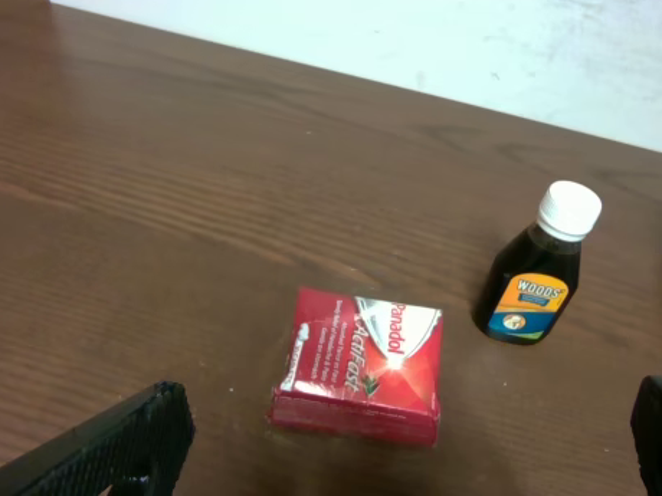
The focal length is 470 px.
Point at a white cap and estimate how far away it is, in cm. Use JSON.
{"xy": [572, 203], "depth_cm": 25.0}
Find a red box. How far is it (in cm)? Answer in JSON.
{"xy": [360, 383], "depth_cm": 23.3}
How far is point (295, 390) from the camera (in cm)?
22.5
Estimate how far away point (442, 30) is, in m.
0.548
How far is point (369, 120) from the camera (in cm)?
51.4
